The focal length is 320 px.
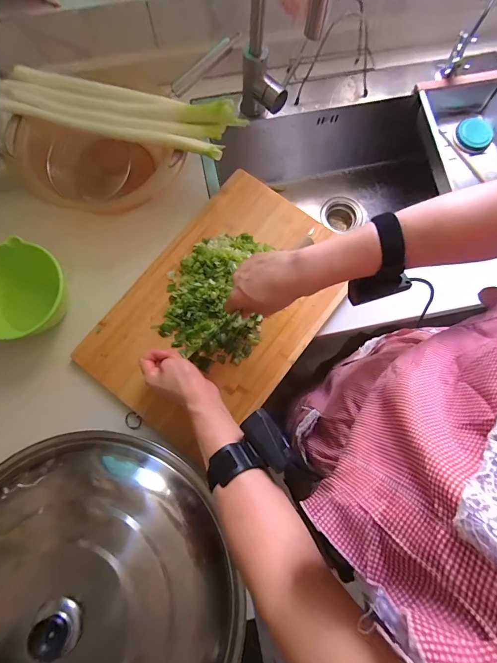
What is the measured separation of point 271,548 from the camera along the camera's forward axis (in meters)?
0.300

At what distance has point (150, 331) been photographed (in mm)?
548

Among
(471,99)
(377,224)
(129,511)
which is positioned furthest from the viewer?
(471,99)

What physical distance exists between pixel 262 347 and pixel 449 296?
1.187ft

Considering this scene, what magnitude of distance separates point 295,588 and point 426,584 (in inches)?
5.32

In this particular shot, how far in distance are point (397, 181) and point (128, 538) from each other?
969 millimetres

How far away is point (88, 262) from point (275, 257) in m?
0.489

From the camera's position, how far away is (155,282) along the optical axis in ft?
1.850

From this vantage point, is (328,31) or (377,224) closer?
(377,224)

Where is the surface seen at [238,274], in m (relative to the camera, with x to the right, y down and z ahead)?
(-0.015, -0.076, 0.431)

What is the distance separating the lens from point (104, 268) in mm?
713

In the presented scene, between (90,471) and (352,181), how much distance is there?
2.946 ft

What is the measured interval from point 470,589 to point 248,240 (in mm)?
524

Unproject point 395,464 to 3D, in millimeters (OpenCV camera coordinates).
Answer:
(103, 94, 229)

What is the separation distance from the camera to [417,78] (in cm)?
72.5

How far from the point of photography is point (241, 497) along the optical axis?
342 mm

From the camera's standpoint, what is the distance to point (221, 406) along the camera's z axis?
0.423 m

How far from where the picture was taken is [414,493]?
19.9 cm

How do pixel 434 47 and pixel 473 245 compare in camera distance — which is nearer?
pixel 473 245

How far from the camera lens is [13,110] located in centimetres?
52.1

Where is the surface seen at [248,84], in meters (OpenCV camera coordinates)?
(-0.001, -0.471, 0.613)

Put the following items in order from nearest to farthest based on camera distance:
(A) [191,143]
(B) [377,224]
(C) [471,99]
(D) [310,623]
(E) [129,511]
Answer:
(D) [310,623] < (B) [377,224] < (E) [129,511] < (A) [191,143] < (C) [471,99]
